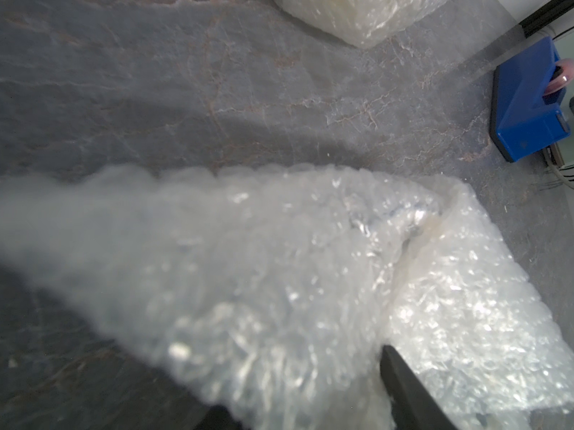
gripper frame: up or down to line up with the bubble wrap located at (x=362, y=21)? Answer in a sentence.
It's up.
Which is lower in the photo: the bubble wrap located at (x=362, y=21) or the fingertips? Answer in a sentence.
The fingertips are lower in the photo.
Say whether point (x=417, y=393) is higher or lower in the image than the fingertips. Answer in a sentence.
In the image, point (x=417, y=393) appears lower than the fingertips.
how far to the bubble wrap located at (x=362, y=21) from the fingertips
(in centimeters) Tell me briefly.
Close to 14.6 cm.
